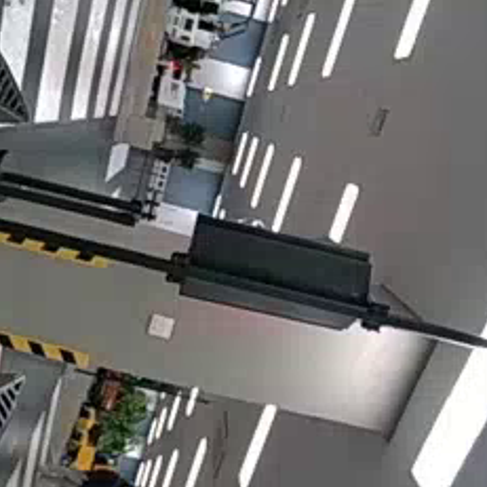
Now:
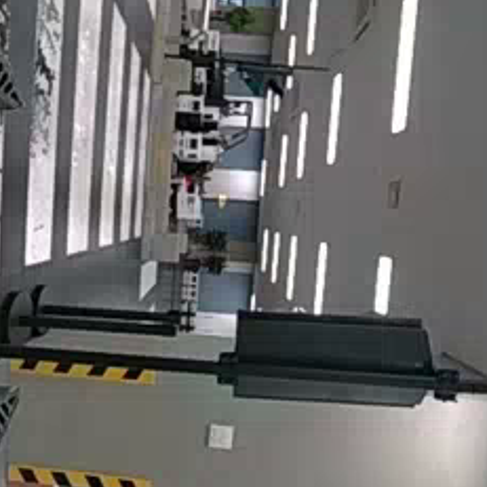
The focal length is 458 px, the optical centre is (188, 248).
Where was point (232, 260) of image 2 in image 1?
[206, 157]
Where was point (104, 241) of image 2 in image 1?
[77, 114]
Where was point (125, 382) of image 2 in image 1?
[77, 262]
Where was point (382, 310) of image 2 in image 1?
[336, 238]
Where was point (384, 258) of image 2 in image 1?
[352, 185]
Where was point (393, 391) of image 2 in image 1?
[326, 314]
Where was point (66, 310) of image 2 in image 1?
[27, 181]
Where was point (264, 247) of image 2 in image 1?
[240, 150]
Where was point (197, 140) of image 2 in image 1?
[193, 21]
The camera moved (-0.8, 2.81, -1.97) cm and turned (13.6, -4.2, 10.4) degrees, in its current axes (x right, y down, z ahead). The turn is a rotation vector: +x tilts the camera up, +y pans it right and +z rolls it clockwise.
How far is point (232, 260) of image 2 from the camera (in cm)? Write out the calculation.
Same point in image 1: (206, 157)
Lens distortion: small
Without the rotation = (206, 157) rotated by (-13.6, 4.2, -10.4) degrees = (232, 261)
Shift in y = 261 - 260 = 1 px, too small to triangulate
Depth by eye: about 1163.1 cm
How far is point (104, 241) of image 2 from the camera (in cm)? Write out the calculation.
Same point in image 1: (77, 114)
Lens distortion: small
Without the rotation = (77, 114) rotated by (-13.6, 4.2, -10.4) degrees = (104, 245)
Shift in y = 245 - 241 = 4 px, too small to triangulate
Depth by eye: about 423.1 cm
